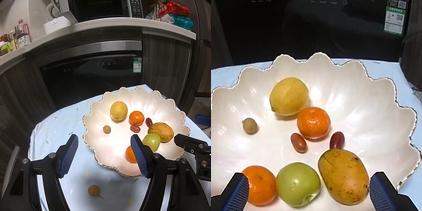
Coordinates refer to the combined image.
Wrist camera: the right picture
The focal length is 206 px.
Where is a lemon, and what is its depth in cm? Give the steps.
Position in the image: (289, 96)
Edge pixels: (272, 110), (304, 84)
Apparent size = sqrt((304 - 272)^2 + (110 - 84)^2) = 41 px
Real size: about 5.9 cm
Distance from the camera = focal length * real size / apparent size = 206 * 5.9 / 41 = 29.6 cm
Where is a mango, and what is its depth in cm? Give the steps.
Position in the image: (343, 177)
Edge pixels: (325, 185), (364, 166)
Apparent size = sqrt((364 - 325)^2 + (185 - 166)^2) = 43 px
Real size: about 4.6 cm
Distance from the camera = focal length * real size / apparent size = 206 * 4.6 / 43 = 22.0 cm
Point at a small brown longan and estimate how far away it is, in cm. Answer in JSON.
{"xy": [250, 126], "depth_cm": 29.1}
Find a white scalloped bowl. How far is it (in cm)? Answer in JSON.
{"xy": [379, 104], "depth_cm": 26.9}
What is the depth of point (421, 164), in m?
0.242
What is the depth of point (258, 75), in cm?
31.6
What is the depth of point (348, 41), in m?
0.484
